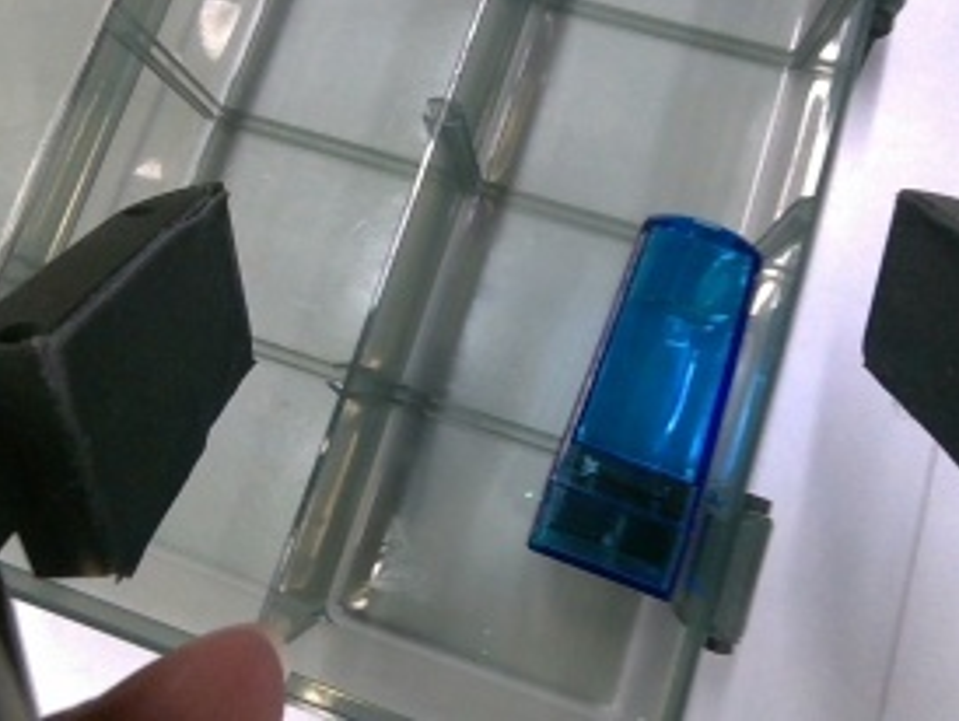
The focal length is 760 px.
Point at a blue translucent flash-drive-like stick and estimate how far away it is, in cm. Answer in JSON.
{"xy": [652, 407], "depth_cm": 10.9}
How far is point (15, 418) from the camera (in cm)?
6.6
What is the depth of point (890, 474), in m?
0.15
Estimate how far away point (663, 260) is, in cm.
11.5
